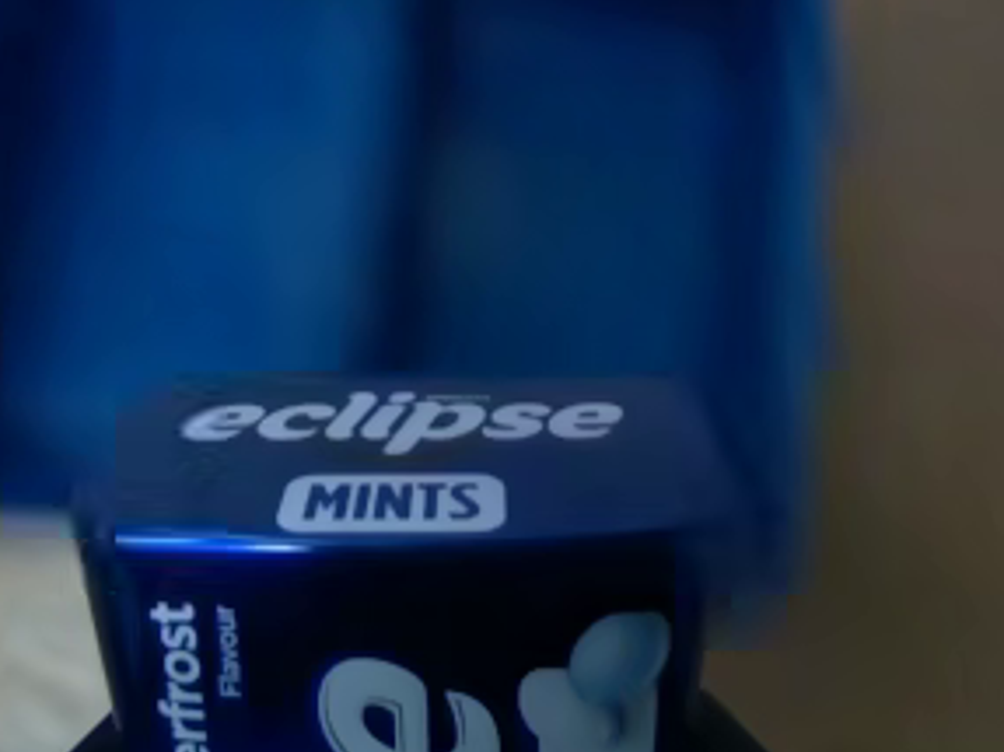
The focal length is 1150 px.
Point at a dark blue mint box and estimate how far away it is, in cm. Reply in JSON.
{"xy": [400, 557], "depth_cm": 5.9}
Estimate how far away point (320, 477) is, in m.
0.064
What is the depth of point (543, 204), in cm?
32.0
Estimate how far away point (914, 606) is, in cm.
29.9
